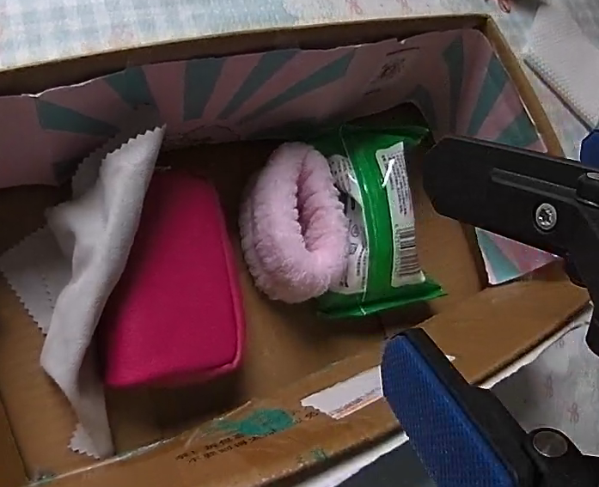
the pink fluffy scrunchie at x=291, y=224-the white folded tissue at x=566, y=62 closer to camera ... The pink fluffy scrunchie
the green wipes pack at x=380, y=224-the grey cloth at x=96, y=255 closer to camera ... The grey cloth
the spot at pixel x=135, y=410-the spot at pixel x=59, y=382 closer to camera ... The spot at pixel x=59, y=382
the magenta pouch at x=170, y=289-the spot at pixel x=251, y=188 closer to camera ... The magenta pouch at x=170, y=289
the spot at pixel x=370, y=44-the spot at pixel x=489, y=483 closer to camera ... The spot at pixel x=489, y=483
